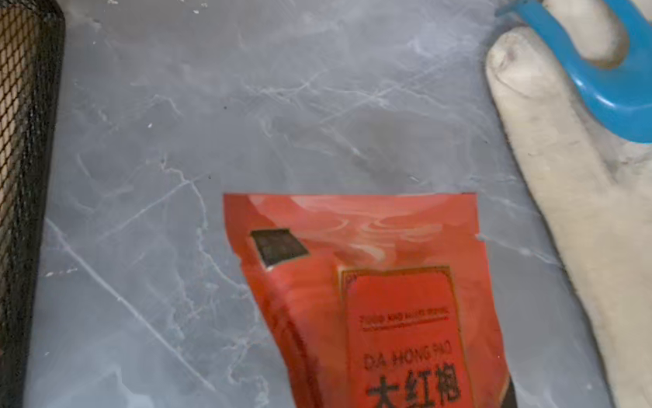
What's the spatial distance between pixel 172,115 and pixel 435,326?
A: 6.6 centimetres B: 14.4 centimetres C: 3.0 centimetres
B

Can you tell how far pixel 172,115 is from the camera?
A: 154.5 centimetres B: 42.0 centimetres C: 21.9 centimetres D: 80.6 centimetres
C

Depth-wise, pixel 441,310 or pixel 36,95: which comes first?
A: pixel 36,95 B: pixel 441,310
B

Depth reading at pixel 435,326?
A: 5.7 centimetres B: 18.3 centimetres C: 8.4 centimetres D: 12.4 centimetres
D

